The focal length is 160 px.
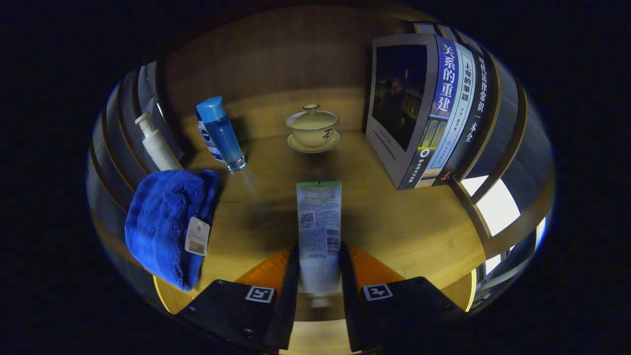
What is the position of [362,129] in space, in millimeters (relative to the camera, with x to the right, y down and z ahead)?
(97, -142, 337)

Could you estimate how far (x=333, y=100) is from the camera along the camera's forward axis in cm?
28.1

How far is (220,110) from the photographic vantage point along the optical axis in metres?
0.173

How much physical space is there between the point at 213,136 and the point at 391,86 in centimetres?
27.2

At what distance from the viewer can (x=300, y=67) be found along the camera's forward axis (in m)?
0.218

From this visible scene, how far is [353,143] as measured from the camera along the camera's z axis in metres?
0.300

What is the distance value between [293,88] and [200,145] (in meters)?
0.285

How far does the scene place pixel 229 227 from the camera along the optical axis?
0.180 metres

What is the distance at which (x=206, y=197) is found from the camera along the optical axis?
17.7 cm

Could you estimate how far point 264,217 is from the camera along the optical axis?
19.1cm

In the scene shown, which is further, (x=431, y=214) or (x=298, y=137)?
(x=298, y=137)

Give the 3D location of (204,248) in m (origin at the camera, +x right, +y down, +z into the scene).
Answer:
(-0.144, 0.092, 0.149)

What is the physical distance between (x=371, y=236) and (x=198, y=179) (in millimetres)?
225

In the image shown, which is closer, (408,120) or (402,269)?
(402,269)

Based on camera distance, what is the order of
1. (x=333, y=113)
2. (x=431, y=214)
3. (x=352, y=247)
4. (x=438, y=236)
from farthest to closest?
(x=333, y=113) > (x=431, y=214) > (x=438, y=236) > (x=352, y=247)

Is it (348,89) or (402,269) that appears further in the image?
(348,89)

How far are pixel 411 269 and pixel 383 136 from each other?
21.7 cm

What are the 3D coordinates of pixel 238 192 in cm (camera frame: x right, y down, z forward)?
(-12.2, 1.5, 22.4)

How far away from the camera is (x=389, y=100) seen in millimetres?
180

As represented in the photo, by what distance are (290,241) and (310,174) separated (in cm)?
12.0

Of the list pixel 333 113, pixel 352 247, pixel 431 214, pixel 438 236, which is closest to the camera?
pixel 352 247

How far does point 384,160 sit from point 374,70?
0.582ft

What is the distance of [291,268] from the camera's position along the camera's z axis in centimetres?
9.8
